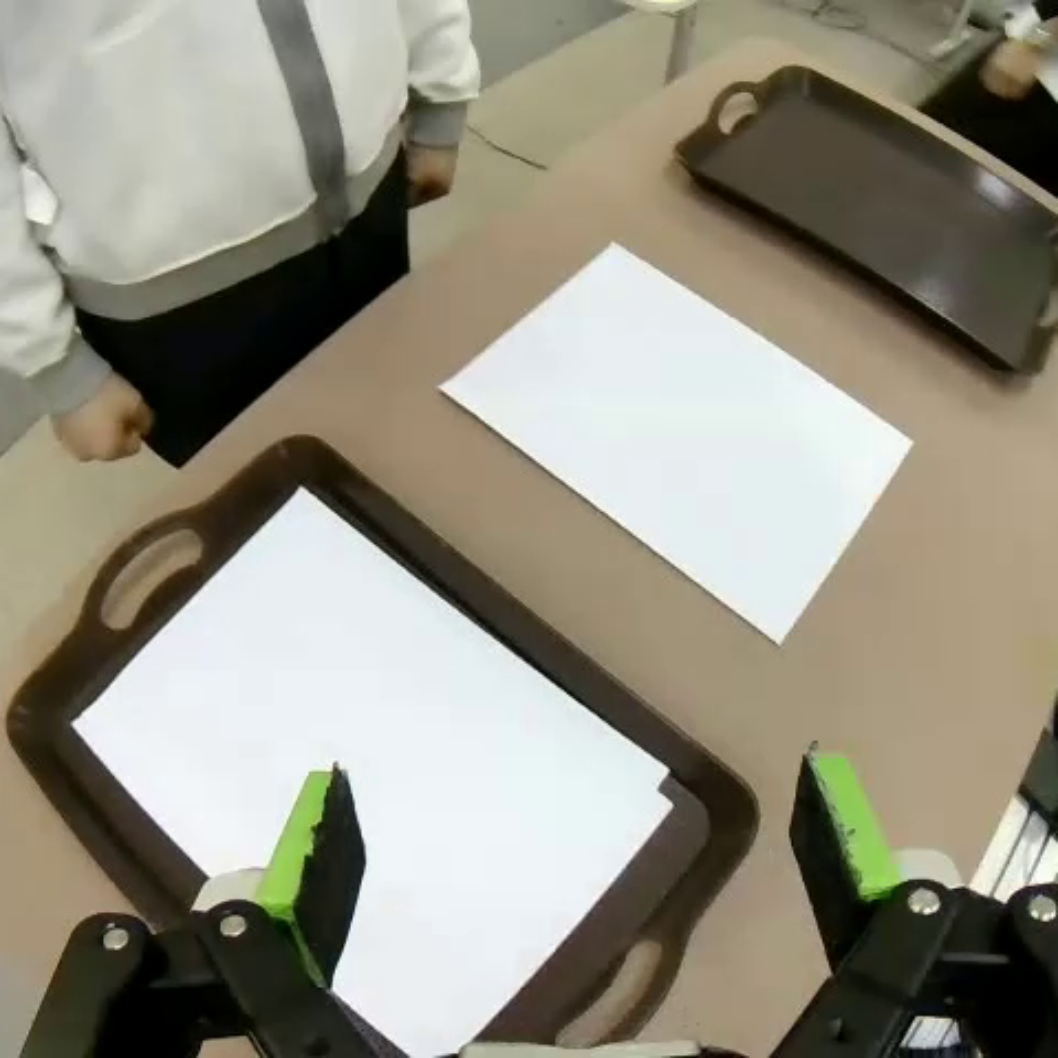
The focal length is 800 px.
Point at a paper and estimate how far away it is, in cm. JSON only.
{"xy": [699, 435], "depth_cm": 55.9}
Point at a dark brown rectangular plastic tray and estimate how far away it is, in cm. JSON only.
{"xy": [799, 148], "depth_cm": 72.6}
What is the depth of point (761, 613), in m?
0.502
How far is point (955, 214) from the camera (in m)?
0.707
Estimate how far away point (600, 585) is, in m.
0.504
